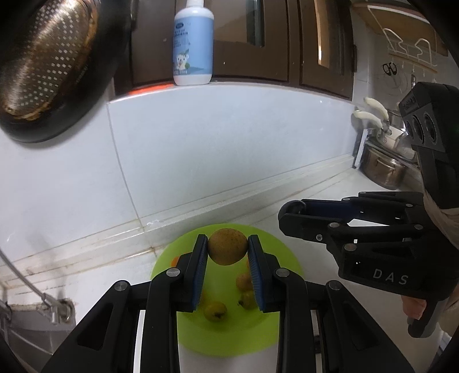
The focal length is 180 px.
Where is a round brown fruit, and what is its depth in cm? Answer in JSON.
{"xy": [227, 248], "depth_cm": 10.5}
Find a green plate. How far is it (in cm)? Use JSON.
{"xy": [246, 332], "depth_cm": 16.5}
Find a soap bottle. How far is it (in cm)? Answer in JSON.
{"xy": [185, 66], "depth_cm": 18.8}
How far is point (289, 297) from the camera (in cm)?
6.0
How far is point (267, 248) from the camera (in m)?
0.270
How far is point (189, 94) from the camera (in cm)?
20.3
